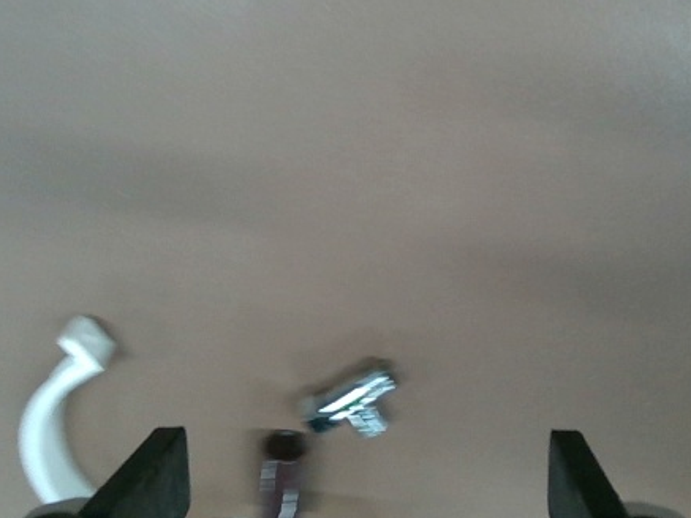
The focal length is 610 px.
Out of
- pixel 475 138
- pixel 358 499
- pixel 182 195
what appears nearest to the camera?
pixel 475 138

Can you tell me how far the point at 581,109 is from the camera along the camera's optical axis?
0.314 m

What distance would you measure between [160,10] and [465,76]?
0.527 ft

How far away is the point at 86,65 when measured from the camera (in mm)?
332

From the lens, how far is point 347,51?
1.036ft

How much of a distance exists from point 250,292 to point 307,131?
104 millimetres

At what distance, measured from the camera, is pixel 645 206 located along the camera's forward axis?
1.084ft

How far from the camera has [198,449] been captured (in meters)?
0.421

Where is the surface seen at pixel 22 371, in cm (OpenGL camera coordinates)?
(-20.2, -7.1, -40.9)

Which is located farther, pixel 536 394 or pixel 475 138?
pixel 536 394

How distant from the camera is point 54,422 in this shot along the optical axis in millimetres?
414

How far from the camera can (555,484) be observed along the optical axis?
0.144m

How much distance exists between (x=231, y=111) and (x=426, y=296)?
152 millimetres

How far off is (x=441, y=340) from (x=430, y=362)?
0.017 m

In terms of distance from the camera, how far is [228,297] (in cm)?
37.6

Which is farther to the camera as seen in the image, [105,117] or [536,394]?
[536,394]

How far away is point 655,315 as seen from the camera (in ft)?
1.165

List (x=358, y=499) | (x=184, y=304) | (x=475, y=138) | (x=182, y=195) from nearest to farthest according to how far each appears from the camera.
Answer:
1. (x=475, y=138)
2. (x=182, y=195)
3. (x=184, y=304)
4. (x=358, y=499)

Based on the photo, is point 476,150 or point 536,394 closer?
point 476,150

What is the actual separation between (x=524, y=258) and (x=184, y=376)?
0.223 metres

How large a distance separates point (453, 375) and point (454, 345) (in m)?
0.021

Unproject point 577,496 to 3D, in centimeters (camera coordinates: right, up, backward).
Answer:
(4.7, -4.8, -12.2)

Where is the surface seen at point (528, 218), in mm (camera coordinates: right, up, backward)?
(105, 23, -340)
